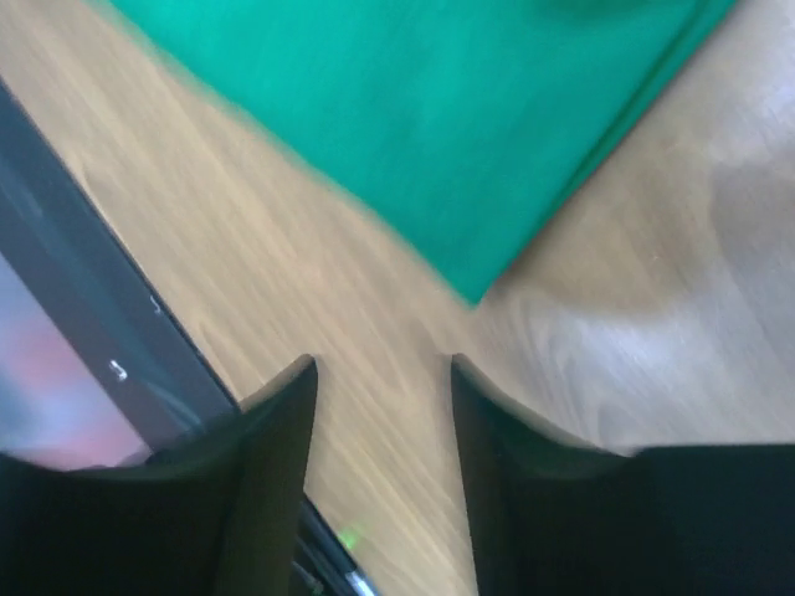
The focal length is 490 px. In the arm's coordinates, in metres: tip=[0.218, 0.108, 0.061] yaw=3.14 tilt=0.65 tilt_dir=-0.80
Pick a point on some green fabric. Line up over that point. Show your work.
Green fabric: pixel (462, 114)
Spot straight below the gripper: (443, 304)
Error right in the image ≈ 0.010 m
Error up in the image ≈ 0.070 m
Image right, in the arm's axes = (cos(yaw), sin(yaw)) = (cos(3.14), sin(3.14)) = (-1.000, 0.002)
Image up, in the arm's axes = (-sin(yaw), cos(yaw)) = (-0.002, -1.000)
Move = error right × image right + error up × image up = 0.010 × (-1.000, 0.002) + 0.070 × (-0.002, -1.000) = (-0.010, -0.070) m
Goal = tip + move = (0.218, 0.108) + (-0.010, -0.070) = (0.208, 0.038) m
Distance to move = √((-0.010)² + (-0.070)²) = 0.071 m
Lined up before the move (within 0.02 m)? 0.071 ≥ 0.02, so no
